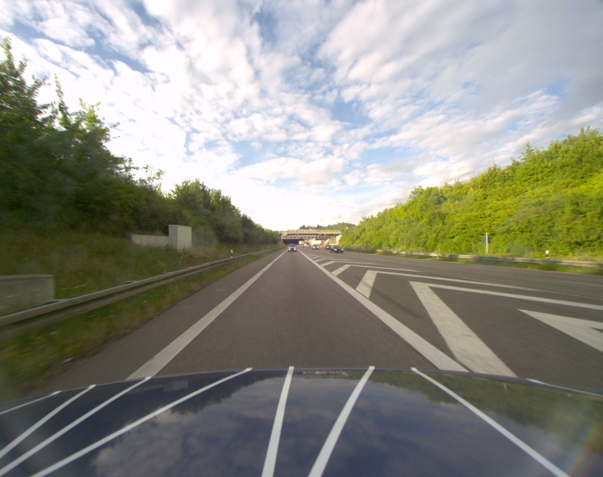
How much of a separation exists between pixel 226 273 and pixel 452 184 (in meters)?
51.8

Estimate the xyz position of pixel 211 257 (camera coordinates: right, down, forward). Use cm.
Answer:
(-693, 151, 1790)

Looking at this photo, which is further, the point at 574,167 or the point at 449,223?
the point at 449,223

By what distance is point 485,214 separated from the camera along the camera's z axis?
1170 inches

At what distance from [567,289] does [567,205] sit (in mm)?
19506

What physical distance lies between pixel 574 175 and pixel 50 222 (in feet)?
153

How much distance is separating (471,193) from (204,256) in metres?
43.3

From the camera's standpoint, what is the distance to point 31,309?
15.6 ft

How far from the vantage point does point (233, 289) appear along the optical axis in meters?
9.07

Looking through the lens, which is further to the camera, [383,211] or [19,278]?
[383,211]

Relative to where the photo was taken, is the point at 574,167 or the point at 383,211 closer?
the point at 574,167

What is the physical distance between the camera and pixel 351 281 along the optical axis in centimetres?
1064

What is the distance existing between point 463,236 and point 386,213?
4729cm

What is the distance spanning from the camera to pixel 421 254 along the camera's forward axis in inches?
1236

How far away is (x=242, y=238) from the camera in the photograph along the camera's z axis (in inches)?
1620

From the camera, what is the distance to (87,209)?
10.7m

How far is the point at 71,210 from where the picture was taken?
36.2ft

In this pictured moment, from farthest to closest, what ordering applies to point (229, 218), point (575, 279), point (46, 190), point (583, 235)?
point (229, 218) > point (583, 235) > point (575, 279) > point (46, 190)

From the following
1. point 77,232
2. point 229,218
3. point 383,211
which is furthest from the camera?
point 383,211

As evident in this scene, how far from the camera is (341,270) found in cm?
1511

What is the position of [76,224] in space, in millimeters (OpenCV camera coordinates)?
(-10863, -653, 11034)

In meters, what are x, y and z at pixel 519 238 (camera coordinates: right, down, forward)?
(21.83, 0.09, 24.94)

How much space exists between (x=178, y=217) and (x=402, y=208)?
192ft
